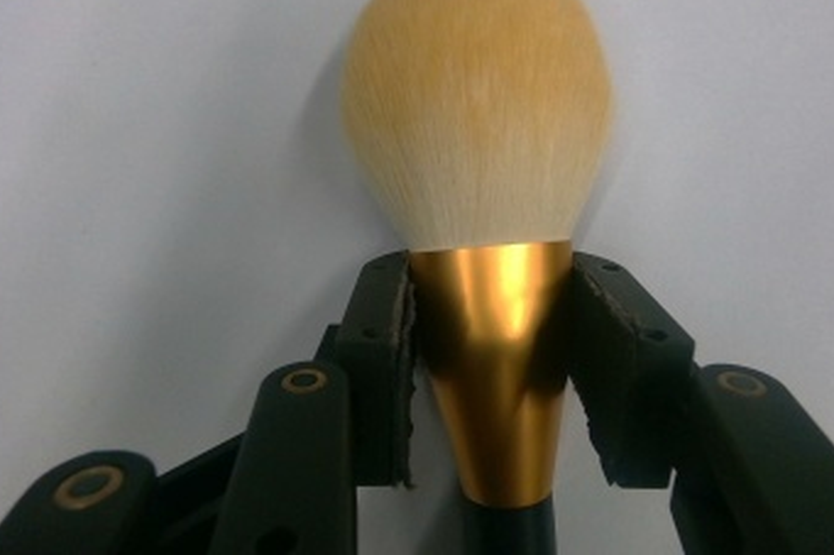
the gold ferrule, width
Answer:
about 21 millimetres
Can you tell how far the makeup brush is from the camera?
Answer:
about 70 millimetres
